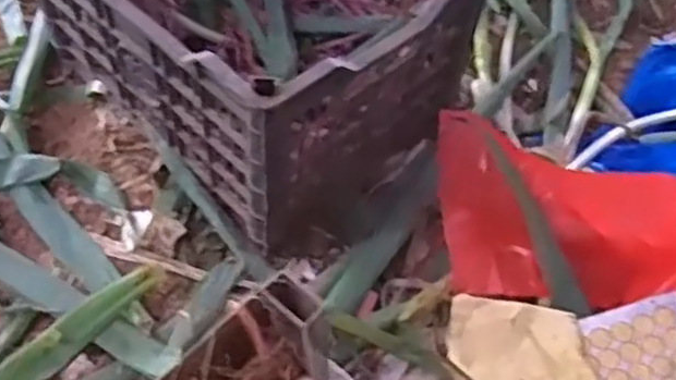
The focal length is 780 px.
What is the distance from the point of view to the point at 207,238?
0.88 meters

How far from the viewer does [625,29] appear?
1.13 meters

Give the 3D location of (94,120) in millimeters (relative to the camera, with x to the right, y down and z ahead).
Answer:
(-320, -91, 992)

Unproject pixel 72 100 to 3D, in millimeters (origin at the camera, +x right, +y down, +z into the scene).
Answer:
(-367, -123, 1042)

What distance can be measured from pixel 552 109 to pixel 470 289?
0.31 meters

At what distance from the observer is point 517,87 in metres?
1.04

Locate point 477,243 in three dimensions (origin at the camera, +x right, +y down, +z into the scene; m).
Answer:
(0.147, 0.057, 0.849)

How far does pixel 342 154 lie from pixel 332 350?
23.4 centimetres

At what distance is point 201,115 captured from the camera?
0.81 metres

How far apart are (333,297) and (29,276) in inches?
13.28

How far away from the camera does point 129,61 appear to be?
879mm

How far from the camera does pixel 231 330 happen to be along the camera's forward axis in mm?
507

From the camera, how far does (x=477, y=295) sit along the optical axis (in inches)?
32.66

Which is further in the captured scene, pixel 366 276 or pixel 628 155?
pixel 628 155

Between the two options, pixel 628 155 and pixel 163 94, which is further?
pixel 628 155

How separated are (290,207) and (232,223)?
69 mm

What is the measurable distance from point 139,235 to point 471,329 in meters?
0.38

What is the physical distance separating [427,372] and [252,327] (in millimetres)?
350

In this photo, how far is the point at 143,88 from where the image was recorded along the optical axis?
892 mm

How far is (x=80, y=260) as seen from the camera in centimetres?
85.6
